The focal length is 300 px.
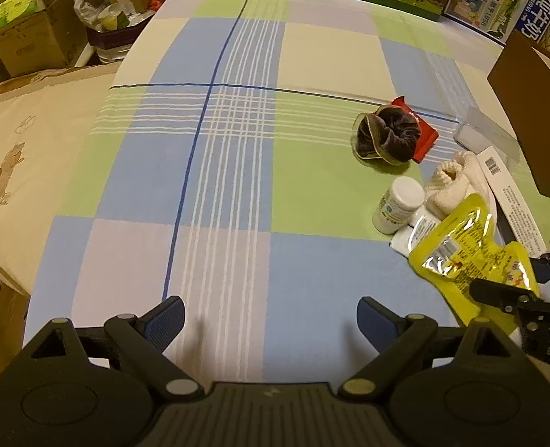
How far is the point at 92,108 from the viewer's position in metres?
0.638

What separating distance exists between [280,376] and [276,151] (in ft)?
0.608

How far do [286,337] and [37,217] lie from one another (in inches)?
23.67

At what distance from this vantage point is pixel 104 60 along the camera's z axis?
84.4cm

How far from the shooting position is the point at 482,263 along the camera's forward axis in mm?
192

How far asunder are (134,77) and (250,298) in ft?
0.945

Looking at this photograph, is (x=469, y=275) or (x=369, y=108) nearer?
(x=469, y=275)

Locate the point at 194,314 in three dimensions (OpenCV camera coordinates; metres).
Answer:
(-0.055, 0.062, 0.196)

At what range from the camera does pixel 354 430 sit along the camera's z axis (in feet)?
0.153

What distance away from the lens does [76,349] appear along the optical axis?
0.066m

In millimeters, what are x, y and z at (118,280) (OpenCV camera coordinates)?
(-115, 42, 200)

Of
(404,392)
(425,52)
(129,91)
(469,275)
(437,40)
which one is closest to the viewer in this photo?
(404,392)

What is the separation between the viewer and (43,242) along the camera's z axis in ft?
1.564

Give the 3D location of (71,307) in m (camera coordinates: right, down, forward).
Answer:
(-0.154, 0.063, 0.185)

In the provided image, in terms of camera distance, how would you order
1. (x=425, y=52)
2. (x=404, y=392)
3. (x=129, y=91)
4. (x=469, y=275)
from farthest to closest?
(x=425, y=52) > (x=129, y=91) > (x=469, y=275) > (x=404, y=392)

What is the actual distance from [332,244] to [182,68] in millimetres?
265

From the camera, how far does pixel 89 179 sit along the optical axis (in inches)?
9.34

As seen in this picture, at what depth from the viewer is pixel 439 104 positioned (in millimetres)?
329

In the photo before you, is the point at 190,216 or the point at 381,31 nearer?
the point at 190,216

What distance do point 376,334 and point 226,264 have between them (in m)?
0.126

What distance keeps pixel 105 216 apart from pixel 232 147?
0.415 feet

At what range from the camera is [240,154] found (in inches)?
10.31

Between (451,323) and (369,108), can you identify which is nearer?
(451,323)
